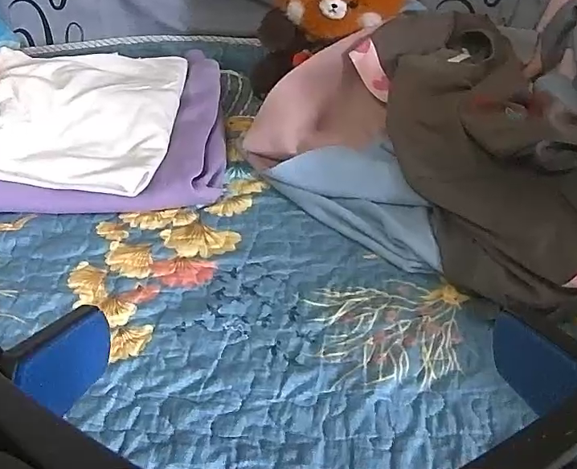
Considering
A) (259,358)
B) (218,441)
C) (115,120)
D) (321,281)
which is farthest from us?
(115,120)

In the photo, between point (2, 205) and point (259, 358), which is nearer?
point (259, 358)

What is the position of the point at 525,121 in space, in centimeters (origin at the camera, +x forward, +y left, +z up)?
(49.9, -21.3, 9.9)

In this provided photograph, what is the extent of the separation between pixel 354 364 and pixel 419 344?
5.5 centimetres

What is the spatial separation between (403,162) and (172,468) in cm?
34.4

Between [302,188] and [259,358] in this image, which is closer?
[259,358]

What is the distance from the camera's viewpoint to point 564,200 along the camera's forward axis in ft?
1.469

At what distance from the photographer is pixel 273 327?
1.490 ft

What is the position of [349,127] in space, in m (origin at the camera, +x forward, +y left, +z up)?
(0.619, -0.064, 0.112)

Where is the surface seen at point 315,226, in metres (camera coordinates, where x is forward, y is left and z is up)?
(0.547, -0.025, 0.007)

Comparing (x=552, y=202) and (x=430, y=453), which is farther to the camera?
(x=552, y=202)

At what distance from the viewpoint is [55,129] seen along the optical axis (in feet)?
1.733

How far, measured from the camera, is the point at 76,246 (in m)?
0.497

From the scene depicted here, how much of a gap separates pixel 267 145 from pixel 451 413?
0.313 metres

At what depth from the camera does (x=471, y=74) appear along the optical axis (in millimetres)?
647

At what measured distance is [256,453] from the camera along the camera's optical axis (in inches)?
14.76

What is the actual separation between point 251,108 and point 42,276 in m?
0.331

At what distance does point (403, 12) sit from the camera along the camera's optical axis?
0.674 metres

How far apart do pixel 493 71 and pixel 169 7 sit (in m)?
0.435

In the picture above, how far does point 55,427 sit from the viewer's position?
0.230ft

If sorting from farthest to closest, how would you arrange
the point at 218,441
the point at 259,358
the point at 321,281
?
the point at 321,281, the point at 259,358, the point at 218,441

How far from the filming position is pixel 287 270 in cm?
50.2

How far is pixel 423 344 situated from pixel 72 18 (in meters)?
0.646
